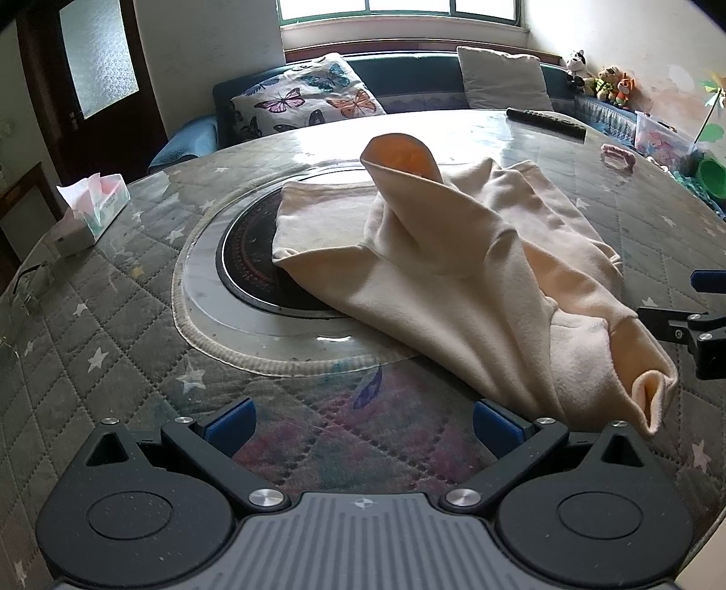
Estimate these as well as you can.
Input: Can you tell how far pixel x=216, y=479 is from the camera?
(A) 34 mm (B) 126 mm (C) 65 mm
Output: C
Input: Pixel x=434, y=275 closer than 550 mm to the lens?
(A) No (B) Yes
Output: B
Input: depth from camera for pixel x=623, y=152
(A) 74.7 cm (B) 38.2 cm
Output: B
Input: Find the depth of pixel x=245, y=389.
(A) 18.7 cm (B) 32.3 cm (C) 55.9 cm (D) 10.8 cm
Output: A
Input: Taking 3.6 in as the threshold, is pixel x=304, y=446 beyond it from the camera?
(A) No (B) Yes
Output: B
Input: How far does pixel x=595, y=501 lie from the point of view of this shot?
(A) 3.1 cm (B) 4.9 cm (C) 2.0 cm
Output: B
